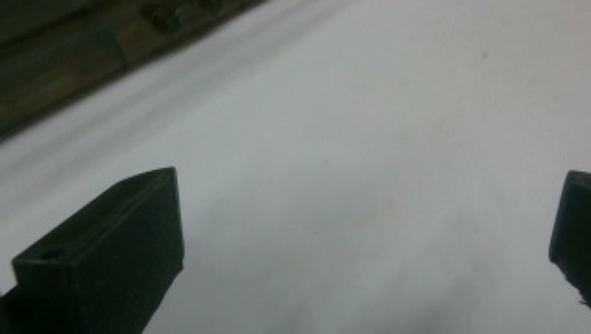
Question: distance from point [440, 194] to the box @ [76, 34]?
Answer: about 165mm

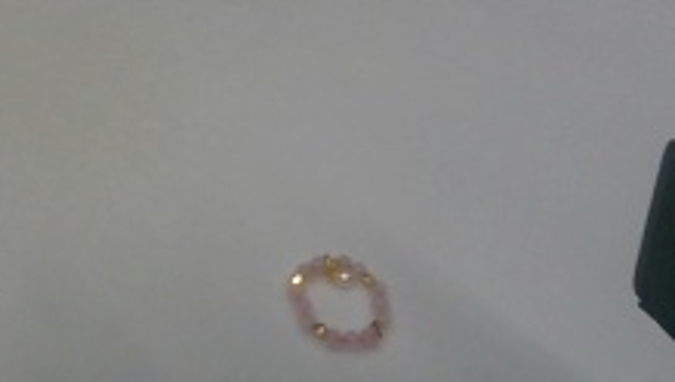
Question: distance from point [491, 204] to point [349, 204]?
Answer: about 44mm

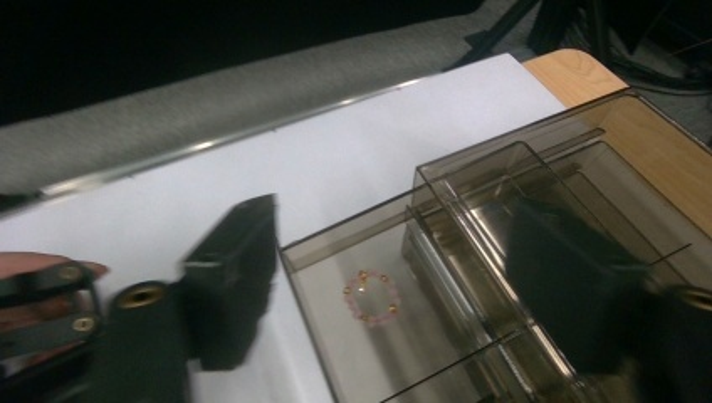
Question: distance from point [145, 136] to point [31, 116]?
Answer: about 356mm

